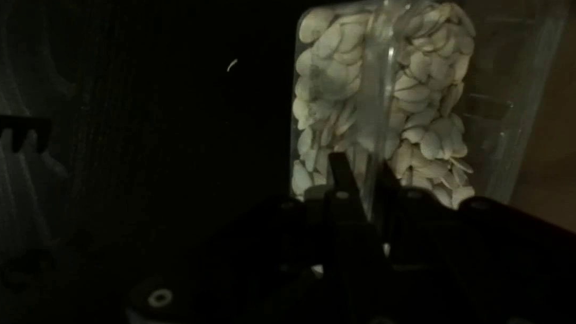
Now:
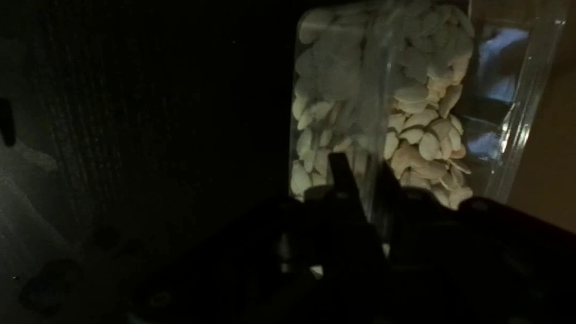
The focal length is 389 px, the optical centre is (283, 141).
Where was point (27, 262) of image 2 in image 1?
[15, 243]
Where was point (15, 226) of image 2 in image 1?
[18, 212]
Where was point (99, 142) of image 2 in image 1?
[104, 167]
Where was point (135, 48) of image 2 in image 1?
[153, 108]
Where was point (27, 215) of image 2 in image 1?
[30, 206]
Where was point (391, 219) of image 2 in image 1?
on the gripper
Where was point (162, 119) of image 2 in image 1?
[156, 162]
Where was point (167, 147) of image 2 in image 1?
[152, 183]
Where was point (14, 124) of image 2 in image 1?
[48, 138]
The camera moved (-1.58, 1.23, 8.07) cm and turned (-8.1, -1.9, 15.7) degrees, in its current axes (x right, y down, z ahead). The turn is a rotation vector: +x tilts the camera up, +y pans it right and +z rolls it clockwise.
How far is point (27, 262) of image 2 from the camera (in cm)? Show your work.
Match in image 1: (15, 243)
Lens distortion: small
Without the rotation = (15, 243) rotated by (8.1, 1.9, -15.7) degrees = (71, 248)
Shift in x = 71 - 27 = 44 px
Pixels from centre = 71 - 283 = -212 px
Depth = (focal length * move right - pixels from centre * move ahead) / shift = (389 * (-1.58) - (-212) * 8.07) / 44 = (-614.62 - (-1710.84)) / 44 = 1096.22 / 44 = 24.9 cm
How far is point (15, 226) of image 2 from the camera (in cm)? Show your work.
Match in image 1: (18, 212)
Lens distortion: small
Without the rotation = (18, 212) rotated by (8.1, 1.9, -15.7) degrees = (63, 220)
Shift in x = 63 - 15 = 48 px
Pixels from centre = 63 - 283 = -220 px
Depth = (focal length * move right - pixels from centre * move ahead) / shift = (389 * (-1.58) - (-220) * 8.07) / 48 = (-614.62 - (-1775.4)) / 48 = 1160.78 / 48 = 24.2 cm
